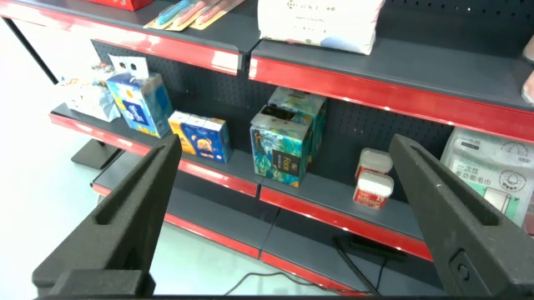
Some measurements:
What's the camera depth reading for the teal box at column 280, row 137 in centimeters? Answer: 61.8cm
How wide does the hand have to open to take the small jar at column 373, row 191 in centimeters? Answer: 7.8cm
